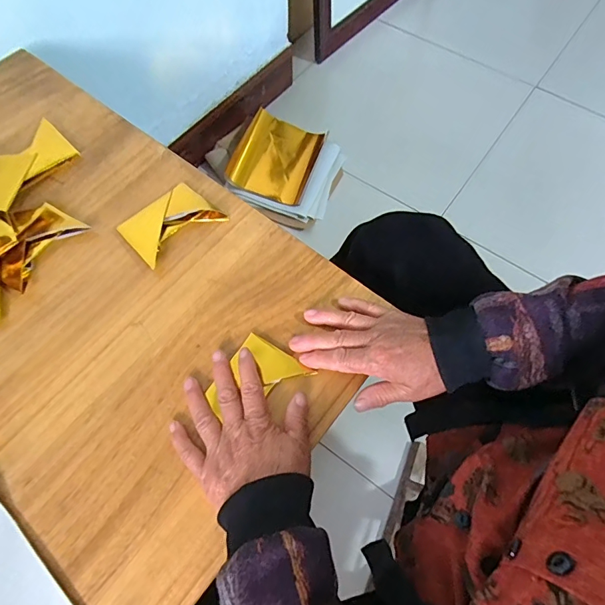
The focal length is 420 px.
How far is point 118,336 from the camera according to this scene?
421 mm

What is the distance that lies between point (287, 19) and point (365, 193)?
470mm

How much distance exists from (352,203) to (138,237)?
2.281 ft

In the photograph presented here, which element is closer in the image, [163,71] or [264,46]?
[163,71]

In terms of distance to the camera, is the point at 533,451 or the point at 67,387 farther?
the point at 67,387

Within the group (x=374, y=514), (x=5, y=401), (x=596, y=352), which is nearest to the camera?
(x=596, y=352)

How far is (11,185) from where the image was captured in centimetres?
46.8

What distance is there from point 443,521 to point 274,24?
1.096 metres

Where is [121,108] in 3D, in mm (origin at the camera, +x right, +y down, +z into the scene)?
(-375, -401, 872)

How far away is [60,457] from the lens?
375mm

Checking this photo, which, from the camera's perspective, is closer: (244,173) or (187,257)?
(187,257)

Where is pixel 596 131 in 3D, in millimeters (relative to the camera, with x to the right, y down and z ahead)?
(827, -479, 1185)

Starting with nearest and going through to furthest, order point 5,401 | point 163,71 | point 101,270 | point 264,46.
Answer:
1. point 5,401
2. point 101,270
3. point 163,71
4. point 264,46

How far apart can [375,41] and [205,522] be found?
138.9 cm

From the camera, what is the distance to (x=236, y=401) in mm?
377

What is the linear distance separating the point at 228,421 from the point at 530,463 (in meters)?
0.251

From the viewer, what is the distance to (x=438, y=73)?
128.8 centimetres

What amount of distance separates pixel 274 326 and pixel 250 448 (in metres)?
0.125

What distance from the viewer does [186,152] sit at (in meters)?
1.025

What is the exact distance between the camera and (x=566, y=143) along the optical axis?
1.250 meters

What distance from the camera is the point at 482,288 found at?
45.7 cm

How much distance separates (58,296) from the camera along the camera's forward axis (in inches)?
17.36

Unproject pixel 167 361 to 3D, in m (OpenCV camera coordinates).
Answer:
(-0.132, 0.057, 0.412)
